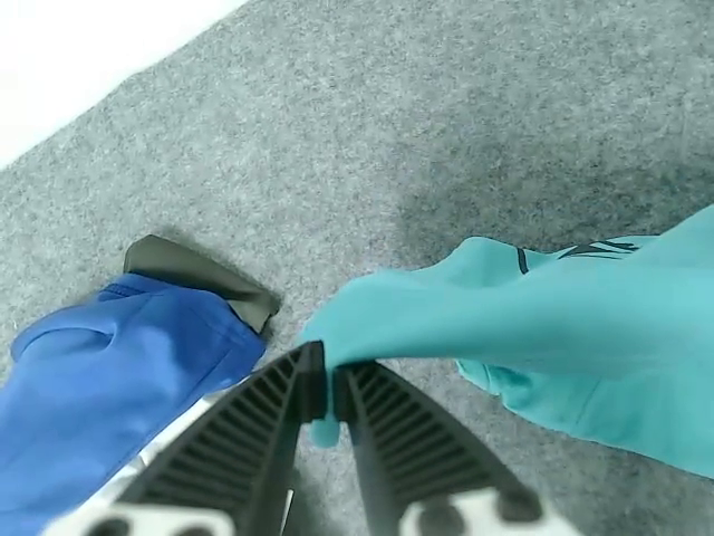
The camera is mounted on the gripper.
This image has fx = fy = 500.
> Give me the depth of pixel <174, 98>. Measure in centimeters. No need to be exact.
Approx. 40 centimeters
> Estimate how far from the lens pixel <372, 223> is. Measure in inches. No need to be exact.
Approx. 13 inches
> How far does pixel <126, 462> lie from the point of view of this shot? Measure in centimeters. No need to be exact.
Approx. 26 centimeters
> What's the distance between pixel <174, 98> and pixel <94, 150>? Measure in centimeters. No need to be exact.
Approx. 8 centimeters
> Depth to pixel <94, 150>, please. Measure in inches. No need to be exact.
Approx. 16 inches
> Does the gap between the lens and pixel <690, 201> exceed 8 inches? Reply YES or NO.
YES
